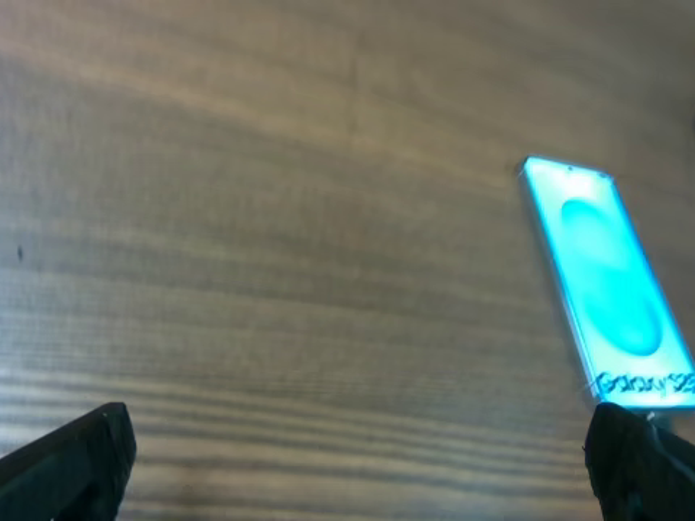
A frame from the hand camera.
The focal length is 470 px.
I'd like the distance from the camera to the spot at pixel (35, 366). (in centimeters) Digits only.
13.9
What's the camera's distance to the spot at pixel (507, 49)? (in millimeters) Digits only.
343
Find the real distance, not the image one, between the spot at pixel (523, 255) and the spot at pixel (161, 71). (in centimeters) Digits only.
19.4
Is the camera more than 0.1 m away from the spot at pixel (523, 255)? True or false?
true
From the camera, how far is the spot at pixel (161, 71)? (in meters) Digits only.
0.213
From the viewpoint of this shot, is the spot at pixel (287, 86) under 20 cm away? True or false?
false
